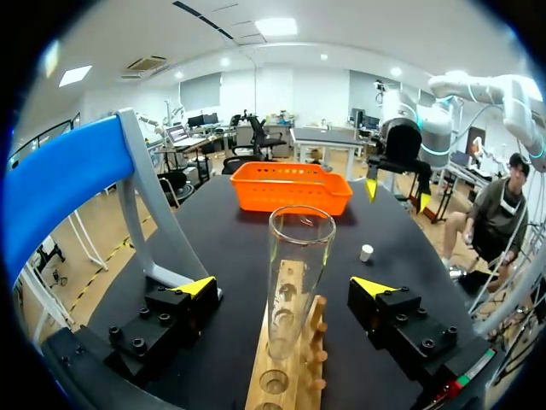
Is the spot at 197,171 nearer the camera than the spot at 409,267, or is it the reverse? Answer in a sentence.
=> Looking at the spot at 197,171 and the spot at 409,267, what sits nearer the lens is the spot at 409,267.
What's the z-distance of the spot at 346,114 from the camera? Measure in m. Answer in a sentence.
=> Along the camera's viewing axis, the spot at 346,114 is 4.4 metres out.
For this image, determine the depth of the spot at 205,110. Measure in m. Answer in a sentence.
=> The spot at 205,110 lies at roughly 4.7 metres from the camera.
depth from camera for the spot at 255,178
Measure in m. Answer in a sentence.
=> Seen from the camera, the spot at 255,178 lies at a depth of 0.5 metres.
Depth estimate for the spot at 177,134, please. Measure in m. Answer in a sentence.
=> The range from the camera to the spot at 177,134 is 1.7 metres.
